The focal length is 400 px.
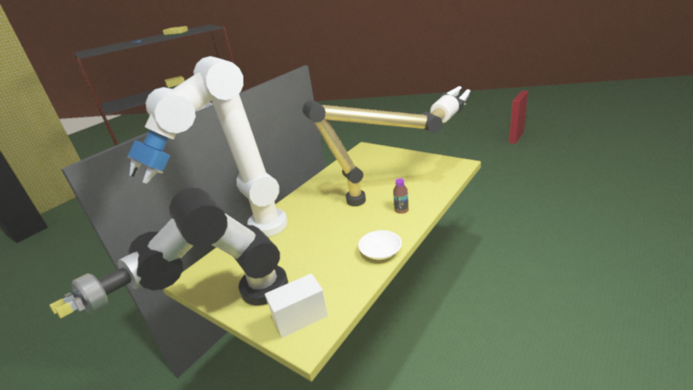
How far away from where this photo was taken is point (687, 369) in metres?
1.408

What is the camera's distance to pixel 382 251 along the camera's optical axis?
119.6 cm

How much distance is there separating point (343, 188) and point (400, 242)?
0.443 metres

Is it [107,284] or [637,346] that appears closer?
[107,284]

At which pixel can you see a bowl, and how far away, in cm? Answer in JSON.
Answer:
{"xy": [380, 244], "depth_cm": 122.5}

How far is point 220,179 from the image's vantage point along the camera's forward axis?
5.277 ft

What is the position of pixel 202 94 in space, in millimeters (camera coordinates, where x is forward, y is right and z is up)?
(1080, -386, 270)

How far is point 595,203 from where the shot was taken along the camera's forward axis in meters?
2.290

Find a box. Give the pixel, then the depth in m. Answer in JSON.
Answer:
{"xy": [297, 305], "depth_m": 0.951}

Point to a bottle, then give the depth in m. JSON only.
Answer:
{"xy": [401, 197], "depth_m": 1.324}

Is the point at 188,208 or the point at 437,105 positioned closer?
the point at 188,208

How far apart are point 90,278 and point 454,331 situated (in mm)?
1334

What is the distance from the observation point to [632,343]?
151.8 cm

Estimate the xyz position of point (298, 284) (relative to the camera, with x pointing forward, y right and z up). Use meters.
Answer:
(0.995, -0.119, -0.220)

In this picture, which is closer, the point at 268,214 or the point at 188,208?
the point at 188,208

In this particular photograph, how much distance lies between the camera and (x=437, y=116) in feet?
4.188

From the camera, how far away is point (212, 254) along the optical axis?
1.299 metres

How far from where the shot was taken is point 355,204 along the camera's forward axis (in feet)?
4.672

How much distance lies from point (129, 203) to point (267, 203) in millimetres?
460

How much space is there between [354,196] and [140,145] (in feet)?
2.260
